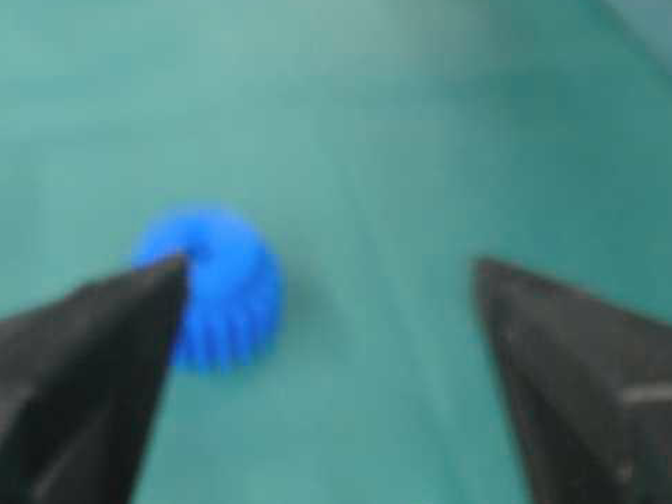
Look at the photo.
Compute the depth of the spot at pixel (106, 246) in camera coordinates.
44.3 cm
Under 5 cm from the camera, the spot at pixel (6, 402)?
no
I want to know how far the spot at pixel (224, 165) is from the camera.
49.2 cm
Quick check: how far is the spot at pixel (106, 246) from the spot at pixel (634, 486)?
37.7 cm
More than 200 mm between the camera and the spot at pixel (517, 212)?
yes
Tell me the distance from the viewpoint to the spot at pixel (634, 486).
9.5 cm
